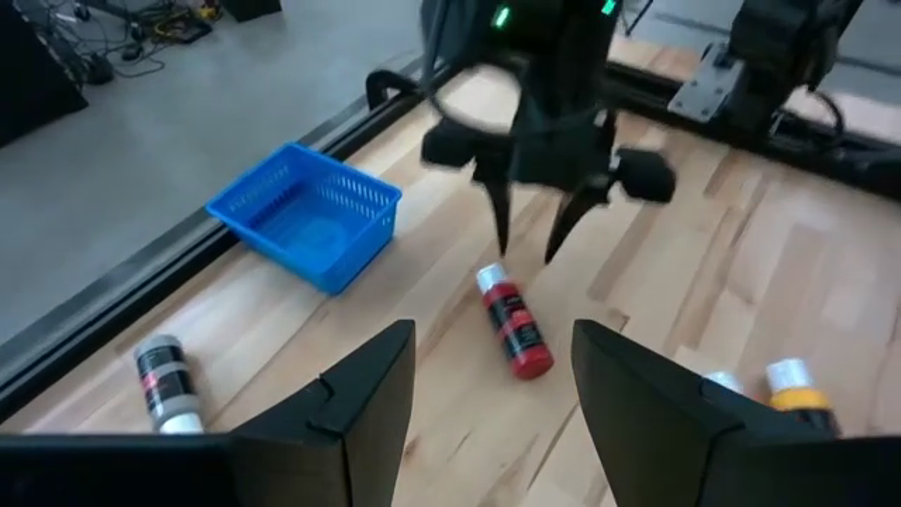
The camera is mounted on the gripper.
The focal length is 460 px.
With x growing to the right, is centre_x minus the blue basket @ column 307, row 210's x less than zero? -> no
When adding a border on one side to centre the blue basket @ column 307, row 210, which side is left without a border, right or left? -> right
